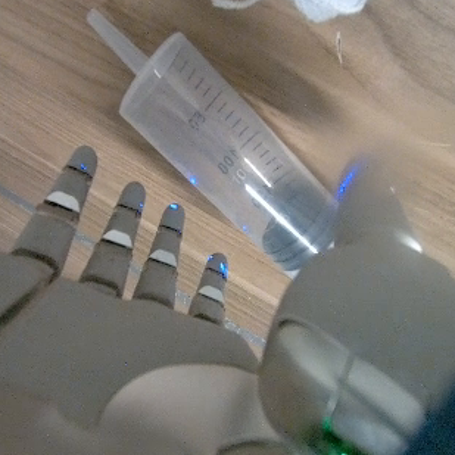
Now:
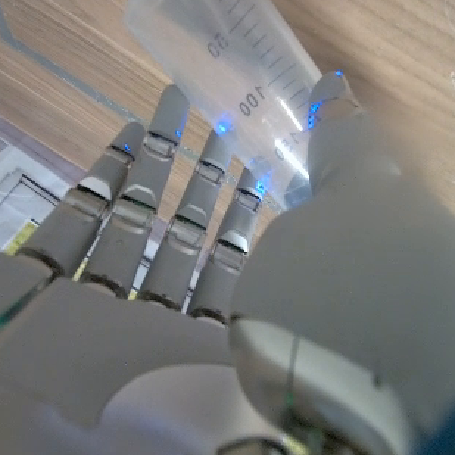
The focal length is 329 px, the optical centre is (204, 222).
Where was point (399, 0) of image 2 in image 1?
[312, 153]
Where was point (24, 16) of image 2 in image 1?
out of view
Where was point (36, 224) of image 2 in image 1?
out of view
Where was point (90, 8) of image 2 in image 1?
[48, 148]
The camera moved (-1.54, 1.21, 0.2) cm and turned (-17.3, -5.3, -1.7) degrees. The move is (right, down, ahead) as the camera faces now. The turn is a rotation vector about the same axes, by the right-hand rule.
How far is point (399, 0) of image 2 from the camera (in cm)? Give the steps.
In image 1: (312, 153)
Lens distortion: small, but non-square pixels can throw off triangulation
Depth by eye: about 15.9 cm
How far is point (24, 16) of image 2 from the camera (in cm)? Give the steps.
In image 1: out of view, so can't triangulate
Depth by eye: about 31.7 cm
